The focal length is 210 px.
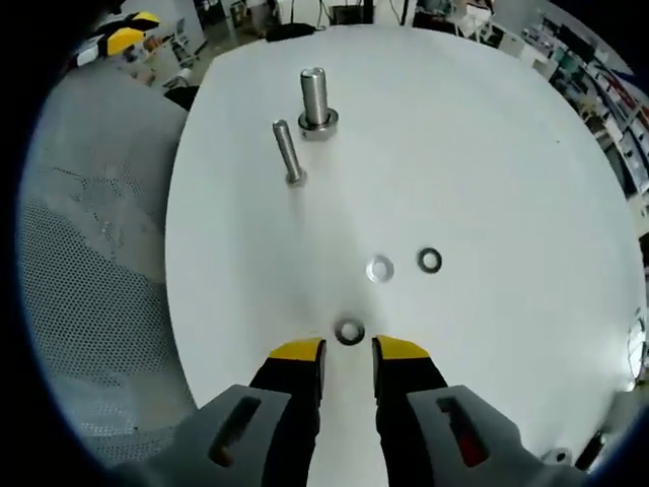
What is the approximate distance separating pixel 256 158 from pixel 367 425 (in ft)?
0.784

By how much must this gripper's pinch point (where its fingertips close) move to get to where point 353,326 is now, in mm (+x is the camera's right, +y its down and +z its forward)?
(-2, -1, 7)

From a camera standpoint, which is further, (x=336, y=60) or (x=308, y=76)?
(x=336, y=60)

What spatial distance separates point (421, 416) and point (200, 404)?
0.573 ft

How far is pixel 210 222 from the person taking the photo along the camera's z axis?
0.160 m

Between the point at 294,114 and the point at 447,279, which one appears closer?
the point at 447,279

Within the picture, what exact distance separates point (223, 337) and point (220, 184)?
5.23 inches

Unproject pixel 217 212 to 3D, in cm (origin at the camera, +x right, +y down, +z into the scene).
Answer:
(-10.5, -2.7, 16.2)

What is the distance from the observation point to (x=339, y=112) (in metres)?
0.196

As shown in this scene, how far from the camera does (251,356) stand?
0.128m

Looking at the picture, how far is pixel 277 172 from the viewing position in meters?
0.172

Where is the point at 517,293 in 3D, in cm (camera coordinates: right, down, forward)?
(15.4, 4.3, 13.5)

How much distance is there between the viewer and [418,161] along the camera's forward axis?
0.174 metres

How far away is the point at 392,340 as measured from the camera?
97 mm

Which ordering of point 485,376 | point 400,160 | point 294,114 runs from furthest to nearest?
1. point 294,114
2. point 400,160
3. point 485,376

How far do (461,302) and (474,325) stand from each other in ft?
0.070

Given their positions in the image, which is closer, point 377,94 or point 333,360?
point 333,360

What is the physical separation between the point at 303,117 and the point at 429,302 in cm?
18.8

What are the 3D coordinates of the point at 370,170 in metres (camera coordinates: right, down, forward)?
(0.026, -0.061, 0.171)

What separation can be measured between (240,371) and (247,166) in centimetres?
17.2

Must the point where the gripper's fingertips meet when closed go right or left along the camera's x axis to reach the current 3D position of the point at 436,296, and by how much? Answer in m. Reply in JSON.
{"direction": "right", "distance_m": 0.057}

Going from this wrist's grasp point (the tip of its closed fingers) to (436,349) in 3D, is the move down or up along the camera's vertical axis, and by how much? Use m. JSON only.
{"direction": "down", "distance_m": 0.019}

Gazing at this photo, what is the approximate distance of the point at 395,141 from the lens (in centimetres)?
18.2

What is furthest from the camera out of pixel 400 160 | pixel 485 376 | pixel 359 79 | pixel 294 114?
pixel 359 79

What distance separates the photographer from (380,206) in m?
0.161

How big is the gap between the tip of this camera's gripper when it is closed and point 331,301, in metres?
0.027

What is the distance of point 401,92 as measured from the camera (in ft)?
0.688
